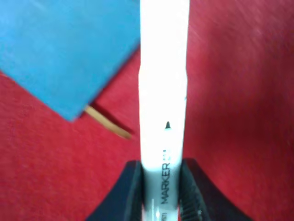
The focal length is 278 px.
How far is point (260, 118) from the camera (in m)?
0.239
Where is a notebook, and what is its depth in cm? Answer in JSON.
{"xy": [69, 51], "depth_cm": 19.7}
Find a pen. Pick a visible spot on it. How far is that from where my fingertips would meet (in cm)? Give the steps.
Where the fingertips would meet: pixel (157, 180), depth ≈ 12.4 cm
Pen: pixel (163, 91), depth ≈ 9.0 cm
Ahead = object depth - fingertip depth = 9.0 - 12.4 = -3.4 cm
Right of the fingertips ≈ 0.1 cm
Down from the fingertips ≈ -3.7 cm
Straight-line distance = √(ahead² + right² + down²) = √((-3.4)² + 0.1² + (-3.7)²) = 5.0 cm
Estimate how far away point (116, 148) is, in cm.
23.9
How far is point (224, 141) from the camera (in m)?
0.244
